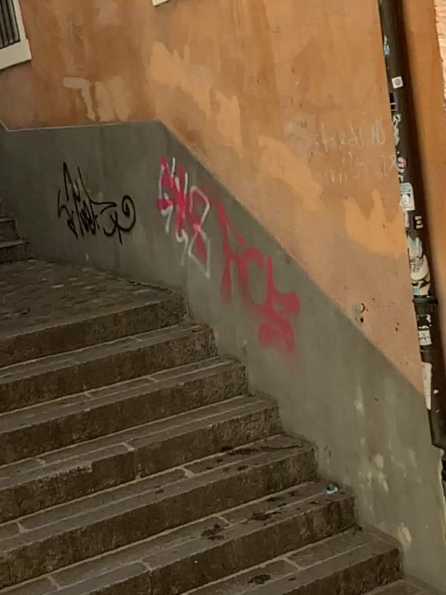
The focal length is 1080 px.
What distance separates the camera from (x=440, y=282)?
4.08m

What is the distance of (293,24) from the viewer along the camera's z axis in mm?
4725

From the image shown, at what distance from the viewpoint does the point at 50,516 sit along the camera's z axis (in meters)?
4.82

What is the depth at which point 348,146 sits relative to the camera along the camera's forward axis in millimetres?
4501

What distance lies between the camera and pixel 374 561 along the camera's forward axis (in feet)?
15.7

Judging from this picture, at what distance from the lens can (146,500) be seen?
196 inches

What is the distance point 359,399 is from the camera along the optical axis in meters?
4.76
